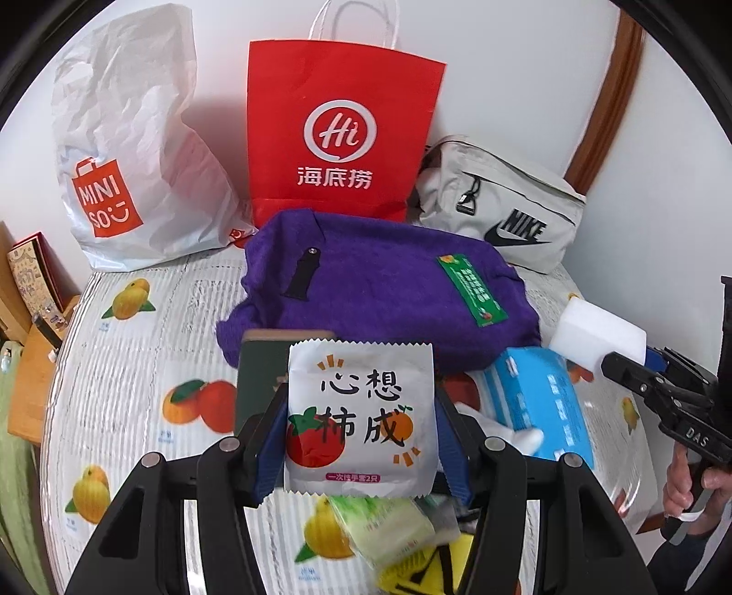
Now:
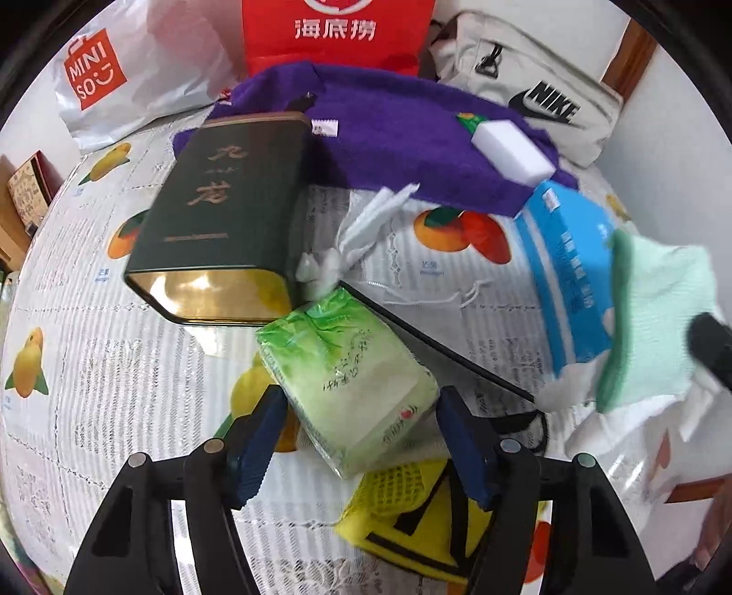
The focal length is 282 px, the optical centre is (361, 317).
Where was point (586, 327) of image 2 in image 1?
hidden
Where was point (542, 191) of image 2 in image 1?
[506, 356]
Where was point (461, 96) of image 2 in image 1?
[443, 236]
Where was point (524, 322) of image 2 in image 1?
hidden
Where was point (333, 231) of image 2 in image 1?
hidden
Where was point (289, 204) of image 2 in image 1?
hidden
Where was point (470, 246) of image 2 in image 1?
hidden
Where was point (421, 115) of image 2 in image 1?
[409, 268]
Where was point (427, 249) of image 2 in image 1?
hidden
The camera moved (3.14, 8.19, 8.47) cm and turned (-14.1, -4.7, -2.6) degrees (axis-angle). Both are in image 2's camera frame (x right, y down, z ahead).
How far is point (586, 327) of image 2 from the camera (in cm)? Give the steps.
Match in image 1: hidden, so can't triangulate
Depth by eye ~ 13.1 cm
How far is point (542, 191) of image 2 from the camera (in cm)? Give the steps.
Match in image 1: (506, 356)
Lens distortion: too large to triangulate
Depth by eye ~ 16.5 cm
